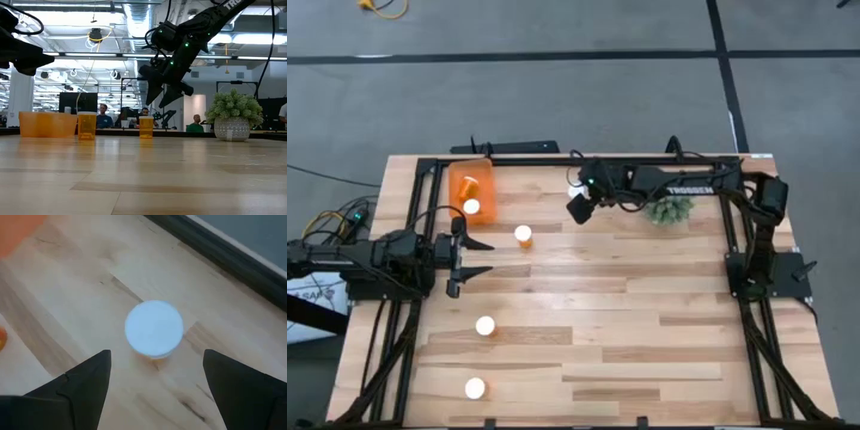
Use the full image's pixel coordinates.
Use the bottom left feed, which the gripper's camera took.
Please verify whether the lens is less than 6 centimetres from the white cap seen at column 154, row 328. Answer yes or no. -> no
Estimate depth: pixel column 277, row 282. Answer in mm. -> 210 millimetres
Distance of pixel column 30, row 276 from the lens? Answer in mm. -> 252 millimetres
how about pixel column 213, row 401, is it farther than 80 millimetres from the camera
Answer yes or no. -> yes
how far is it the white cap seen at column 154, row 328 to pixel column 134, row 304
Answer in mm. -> 87 millimetres
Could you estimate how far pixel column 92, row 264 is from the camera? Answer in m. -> 0.252 metres
